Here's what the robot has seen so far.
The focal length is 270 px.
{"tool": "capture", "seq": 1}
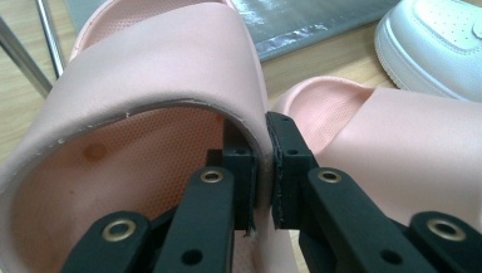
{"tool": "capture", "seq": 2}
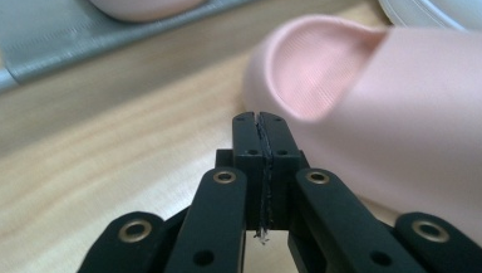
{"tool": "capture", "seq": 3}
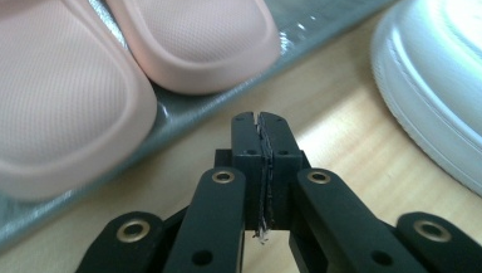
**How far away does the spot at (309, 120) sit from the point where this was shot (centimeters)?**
The camera sees the spot at (309, 120) at a depth of 17.1 cm.

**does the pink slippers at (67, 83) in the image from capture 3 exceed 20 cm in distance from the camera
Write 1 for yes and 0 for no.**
0

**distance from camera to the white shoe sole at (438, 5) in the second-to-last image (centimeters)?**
Seen from the camera, the white shoe sole at (438, 5) in the second-to-last image lies at a depth of 19.3 cm.

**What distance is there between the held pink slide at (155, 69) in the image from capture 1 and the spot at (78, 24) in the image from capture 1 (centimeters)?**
The direct distance between the held pink slide at (155, 69) in the image from capture 1 and the spot at (78, 24) in the image from capture 1 works out to 28.6 cm.

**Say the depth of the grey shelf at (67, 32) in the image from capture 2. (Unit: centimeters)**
The distance between the lens and the grey shelf at (67, 32) in the image from capture 2 is 18.4 cm.

